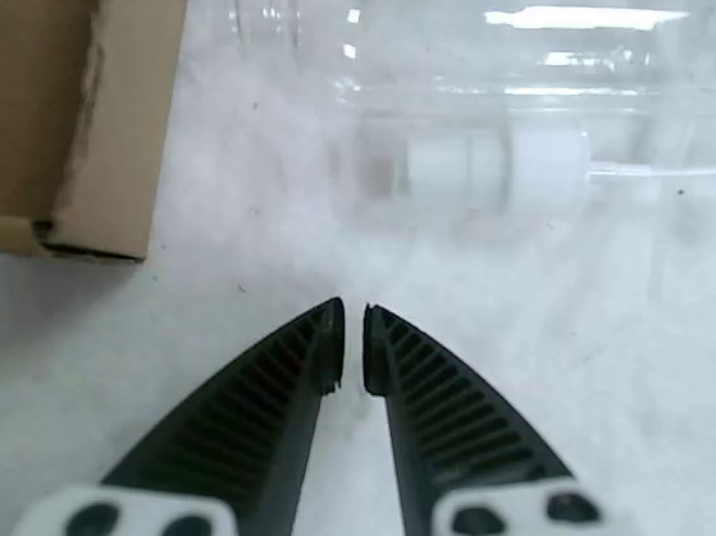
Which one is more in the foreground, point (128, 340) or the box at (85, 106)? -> box at (85, 106)
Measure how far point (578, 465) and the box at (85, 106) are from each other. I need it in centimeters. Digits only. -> 13.3
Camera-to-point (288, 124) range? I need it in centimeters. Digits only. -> 14.4
